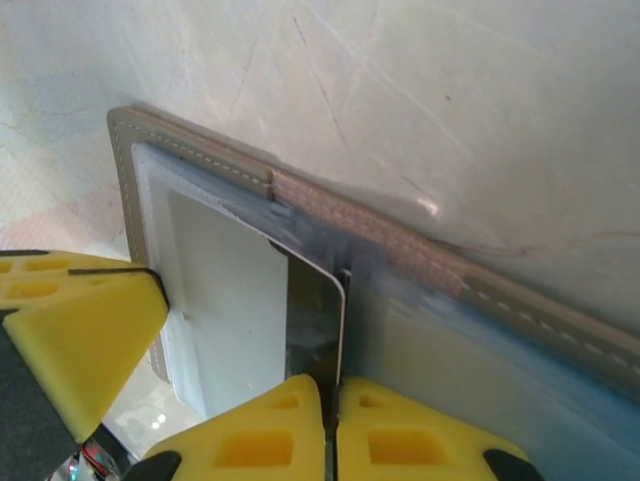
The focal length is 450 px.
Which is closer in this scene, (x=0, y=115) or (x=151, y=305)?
(x=151, y=305)

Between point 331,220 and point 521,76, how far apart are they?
4.1 cm

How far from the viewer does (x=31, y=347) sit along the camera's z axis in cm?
9.5

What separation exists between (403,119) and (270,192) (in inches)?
1.36

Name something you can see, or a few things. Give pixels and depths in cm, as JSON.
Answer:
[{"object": "black card", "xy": [313, 322], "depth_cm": 8.9}]

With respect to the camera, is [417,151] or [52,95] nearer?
[417,151]

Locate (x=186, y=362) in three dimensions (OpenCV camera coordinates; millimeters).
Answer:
(-43, 39, 145)

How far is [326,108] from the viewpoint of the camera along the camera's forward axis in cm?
7.7

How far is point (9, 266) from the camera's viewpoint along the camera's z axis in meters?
0.12

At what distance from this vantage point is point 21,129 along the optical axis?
18.0 centimetres

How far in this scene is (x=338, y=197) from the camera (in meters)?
0.08

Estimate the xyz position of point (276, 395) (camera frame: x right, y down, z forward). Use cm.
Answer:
(-0.8, 2.8, 8.1)

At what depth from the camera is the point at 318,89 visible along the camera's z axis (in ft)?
0.25

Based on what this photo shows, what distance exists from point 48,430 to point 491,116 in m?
0.11

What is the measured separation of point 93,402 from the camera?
4.18 inches

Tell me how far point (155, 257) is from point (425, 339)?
87 mm

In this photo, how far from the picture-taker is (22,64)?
0.496 ft

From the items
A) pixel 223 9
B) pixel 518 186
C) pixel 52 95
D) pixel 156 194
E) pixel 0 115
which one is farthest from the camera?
pixel 0 115
